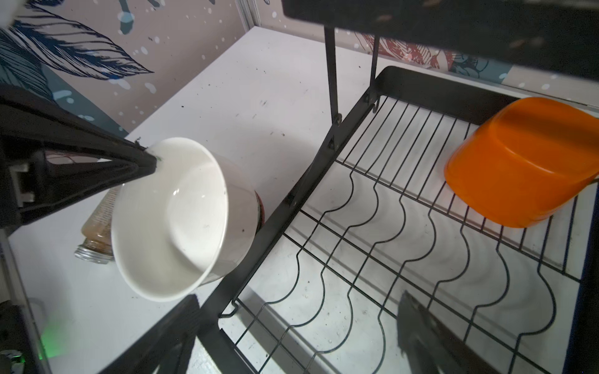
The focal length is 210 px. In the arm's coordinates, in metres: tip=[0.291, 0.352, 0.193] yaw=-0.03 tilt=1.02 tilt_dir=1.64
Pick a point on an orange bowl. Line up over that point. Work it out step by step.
Orange bowl: at (525, 164)
Going straight down, the gripper lands at: (320, 313)
Error right in the image ~ 0.200 m
Error up in the image ~ 0.107 m
Image right, in the arm's axes = (cos(yaw), sin(yaw)) = (cos(-0.03), sin(-0.03)) = (1.000, -0.030)
Image up, in the arm's axes = (-sin(yaw), cos(yaw)) = (0.030, 1.000)
Move = error right * image right + error up * image up = 0.200 * (1.000, -0.030) + 0.107 * (0.030, 1.000) = (0.203, 0.101) m
Goal = tip + move = (0.291, 0.352) + (0.203, 0.101) = (0.494, 0.453) m
Length of the move = sqrt(0.203**2 + 0.101**2) = 0.227 m
Already lined up (within 0.02 m)? 0.227 >= 0.02, so no
